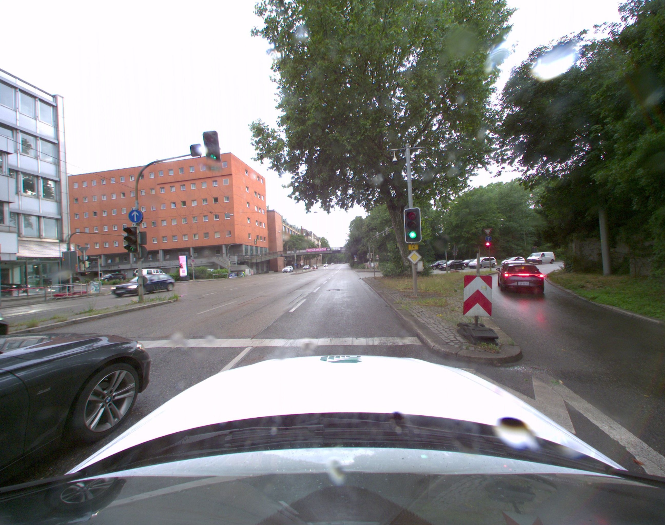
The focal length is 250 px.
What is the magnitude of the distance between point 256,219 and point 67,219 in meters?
44.3

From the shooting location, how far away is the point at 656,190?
6566 mm

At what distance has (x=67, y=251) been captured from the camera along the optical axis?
76.4 ft

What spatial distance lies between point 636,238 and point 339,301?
17172 mm

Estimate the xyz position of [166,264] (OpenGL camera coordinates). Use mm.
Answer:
(-40335, -790, -58908)

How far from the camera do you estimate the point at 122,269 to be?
6126 cm

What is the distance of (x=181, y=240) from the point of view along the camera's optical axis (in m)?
58.5

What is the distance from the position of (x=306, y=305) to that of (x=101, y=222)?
260 ft

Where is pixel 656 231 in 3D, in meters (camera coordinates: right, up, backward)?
(11.80, 1.08, -9.19)

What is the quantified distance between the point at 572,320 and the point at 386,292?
626cm

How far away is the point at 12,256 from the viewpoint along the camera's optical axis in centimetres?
1753

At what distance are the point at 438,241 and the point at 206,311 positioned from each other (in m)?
64.1

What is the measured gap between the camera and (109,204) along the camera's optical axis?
6192 centimetres

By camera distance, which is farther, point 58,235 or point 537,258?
point 537,258

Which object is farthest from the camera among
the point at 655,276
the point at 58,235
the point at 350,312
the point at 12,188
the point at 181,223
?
the point at 181,223

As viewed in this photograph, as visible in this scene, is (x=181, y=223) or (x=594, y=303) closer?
(x=594, y=303)

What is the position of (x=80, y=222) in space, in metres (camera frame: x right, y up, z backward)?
(-65.32, 9.57, -63.26)

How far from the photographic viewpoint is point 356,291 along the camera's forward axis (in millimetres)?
13367

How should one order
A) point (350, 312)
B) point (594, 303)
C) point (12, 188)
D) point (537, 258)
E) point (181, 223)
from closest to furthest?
point (350, 312) → point (594, 303) → point (12, 188) → point (537, 258) → point (181, 223)

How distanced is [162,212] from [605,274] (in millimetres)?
73983

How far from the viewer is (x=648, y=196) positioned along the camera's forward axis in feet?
25.2

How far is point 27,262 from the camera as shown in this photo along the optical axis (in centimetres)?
2067

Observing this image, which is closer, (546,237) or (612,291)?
(612,291)
